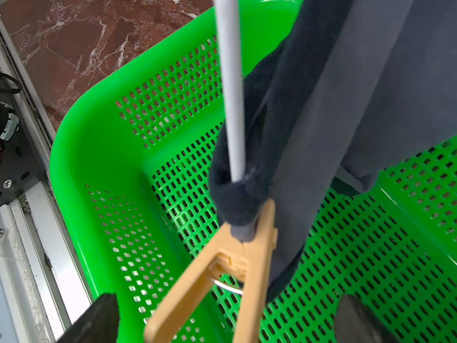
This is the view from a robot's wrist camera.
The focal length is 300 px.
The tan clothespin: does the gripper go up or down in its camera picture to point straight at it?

Up.

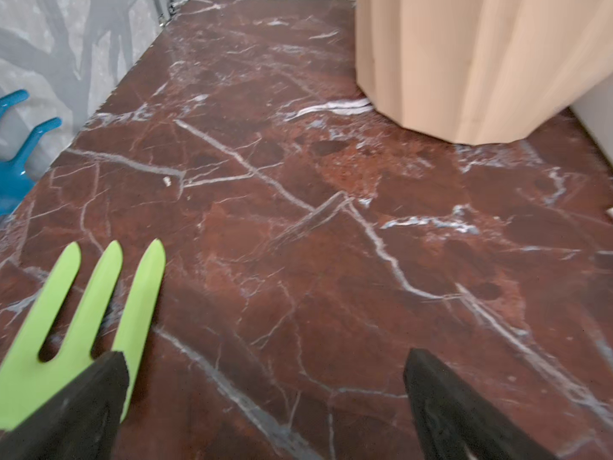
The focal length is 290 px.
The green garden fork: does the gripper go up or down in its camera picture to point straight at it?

Down.

